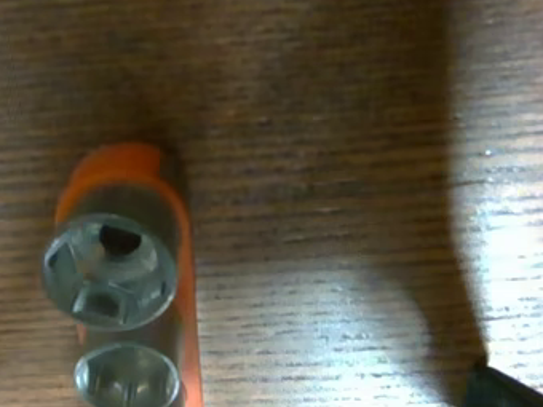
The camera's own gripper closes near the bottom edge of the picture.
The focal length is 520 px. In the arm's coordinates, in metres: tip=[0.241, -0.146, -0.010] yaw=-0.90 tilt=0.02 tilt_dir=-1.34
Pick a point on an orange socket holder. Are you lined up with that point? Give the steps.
Orange socket holder: at (131, 163)
Going straight down, the gripper lands at: (205, 391)
Error right in the image ≈ -0.010 m
Error up in the image ≈ 0.046 m
Image right, in the arm's axes = (cos(yaw), sin(yaw)) = (cos(-0.90), sin(-0.90)) = (0.622, -0.783)
Image up, in the arm's axes = (-sin(yaw), cos(yaw)) = (0.783, 0.622)
Move = error right × image right + error up × image up = -0.010 × (0.622, -0.783) + 0.046 × (0.783, 0.622) = (0.030, 0.036) m
Goal = tip + move = (0.241, -0.146) + (0.030, 0.036) = (0.271, -0.110) m
Length of the move = √(0.030² + 0.036²) = 0.047 m
Lined up (within 0.02 m)? 0.047 ≥ 0.02, so no
